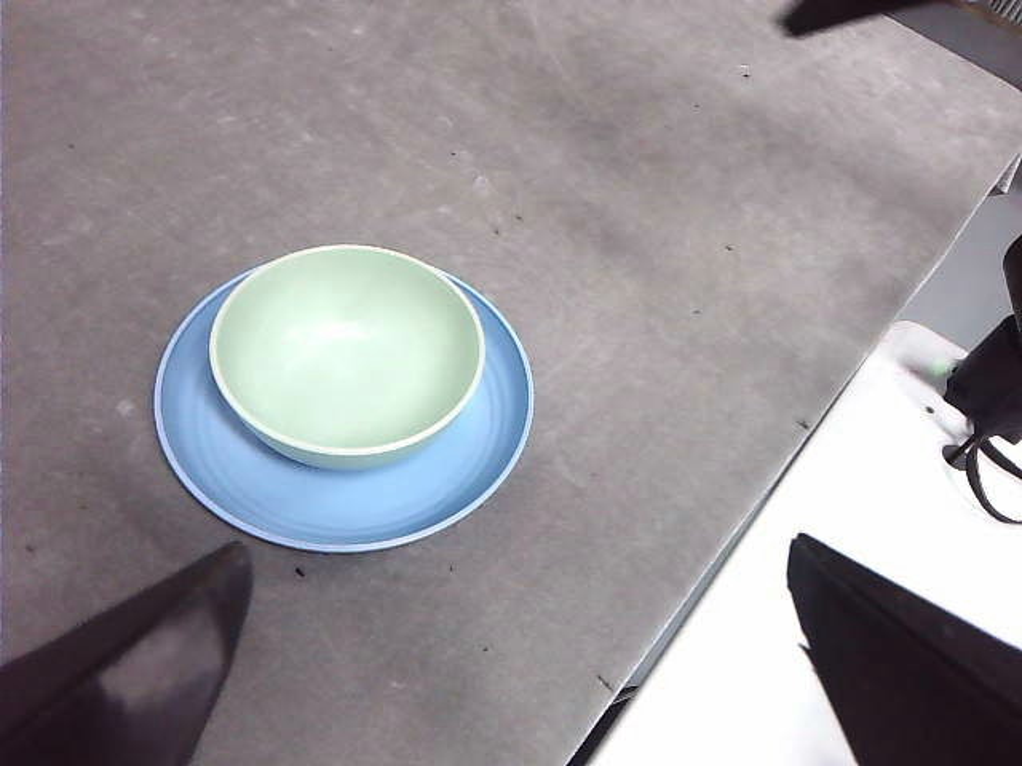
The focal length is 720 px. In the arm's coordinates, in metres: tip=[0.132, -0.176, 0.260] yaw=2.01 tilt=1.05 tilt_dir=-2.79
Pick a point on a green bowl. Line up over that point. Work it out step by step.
Green bowl: pixel (348, 351)
Going straight down, the gripper lands: below the image
Gap right in the image ≈ -0.074 m
Gap up in the image ≈ 0.238 m
Image right, in the arm's axes = (cos(yaw), sin(yaw)) = (cos(2.01), sin(2.01)) = (-0.425, 0.905)
Image up, in the arm's axes = (-sin(yaw), cos(yaw)) = (-0.905, -0.425)
Move = gap right × image right + gap up × image up = -0.074 × (-0.425, 0.905) + 0.238 × (-0.905, -0.425) = (-0.184, -0.168) m
Goal = tip + move = (0.132, -0.176) + (-0.184, -0.168) = (-0.052, -0.344) m
Distance to move = √((-0.184)² + (-0.168)²) = 0.249 m
Already lined up (within 0.02 m)? 0.249 ≥ 0.02, so no
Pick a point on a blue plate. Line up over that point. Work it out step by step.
Blue plate: pixel (293, 503)
Going straight down, the gripper lands: below the image
Gap right in the image ≈ -0.088 m
Gap up in the image ≈ 0.135 m
Image right, in the arm's axes = (cos(yaw), sin(yaw)) = (cos(2.01), sin(2.01)) = (-0.425, 0.905)
Image up, in the arm's axes = (-sin(yaw), cos(yaw)) = (-0.905, -0.425)
Move = gap right × image right + gap up × image up = -0.088 × (-0.425, 0.905) + 0.135 × (-0.905, -0.425) = (-0.085, -0.137) m
Goal = tip + move = (0.132, -0.176) + (-0.085, -0.137) = (0.047, -0.313) m
Distance to move = √((-0.085)² + (-0.137)²) = 0.161 m
Already lined up (within 0.02 m)? 0.161 ≥ 0.02, so no
